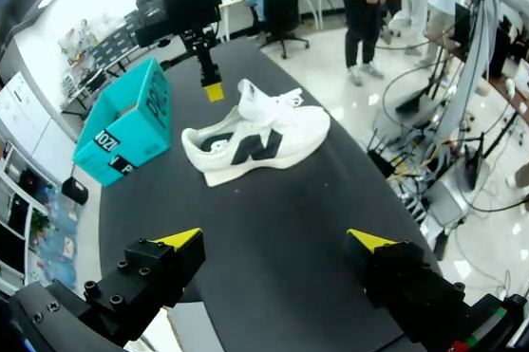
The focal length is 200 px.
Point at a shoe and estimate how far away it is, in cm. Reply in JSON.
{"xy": [272, 132], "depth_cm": 35.8}
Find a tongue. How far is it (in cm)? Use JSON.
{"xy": [255, 108], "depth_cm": 31.8}
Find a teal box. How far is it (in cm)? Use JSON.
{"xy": [126, 131], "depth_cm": 38.5}
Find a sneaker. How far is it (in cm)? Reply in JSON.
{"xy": [352, 72], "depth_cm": 174.8}
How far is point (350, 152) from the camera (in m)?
0.39
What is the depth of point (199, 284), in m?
0.28
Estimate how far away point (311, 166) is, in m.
0.39
